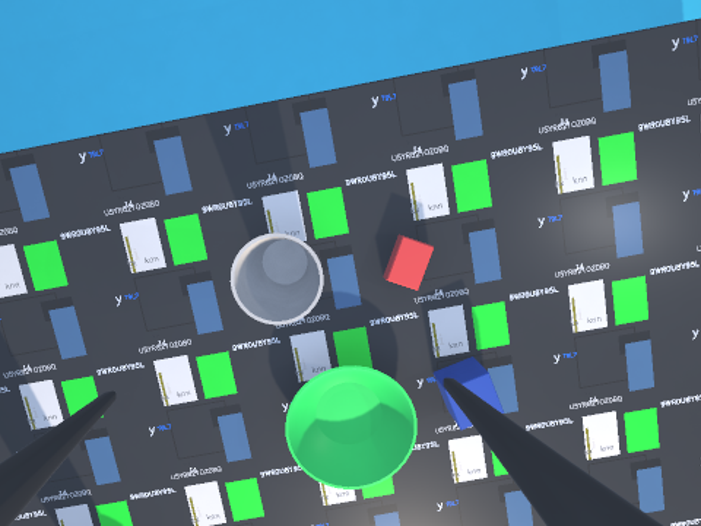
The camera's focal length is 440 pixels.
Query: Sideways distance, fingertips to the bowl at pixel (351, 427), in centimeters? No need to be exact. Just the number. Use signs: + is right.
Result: 6
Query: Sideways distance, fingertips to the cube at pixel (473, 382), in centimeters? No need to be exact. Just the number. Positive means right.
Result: 18
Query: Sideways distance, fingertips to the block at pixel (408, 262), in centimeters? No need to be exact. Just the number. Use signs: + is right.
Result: 12
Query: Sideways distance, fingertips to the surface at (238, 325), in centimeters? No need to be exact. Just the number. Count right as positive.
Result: -6
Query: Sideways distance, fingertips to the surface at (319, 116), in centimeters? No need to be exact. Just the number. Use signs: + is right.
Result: 3
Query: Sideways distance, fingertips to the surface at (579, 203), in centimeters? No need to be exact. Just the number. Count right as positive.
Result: 30
